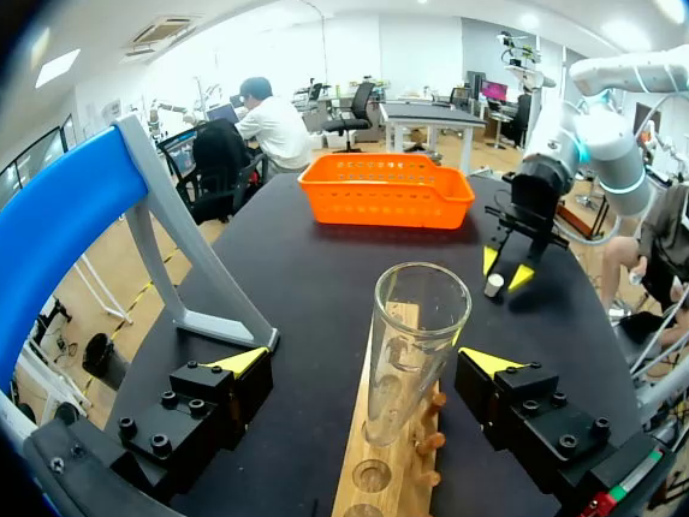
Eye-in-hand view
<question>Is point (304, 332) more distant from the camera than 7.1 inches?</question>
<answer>yep</answer>
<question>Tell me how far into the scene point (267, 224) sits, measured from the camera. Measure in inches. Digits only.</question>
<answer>19.2</answer>
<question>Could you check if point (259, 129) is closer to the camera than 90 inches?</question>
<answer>yep</answer>
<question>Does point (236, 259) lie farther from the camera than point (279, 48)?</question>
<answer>nope</answer>
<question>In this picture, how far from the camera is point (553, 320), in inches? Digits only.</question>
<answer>9.8</answer>
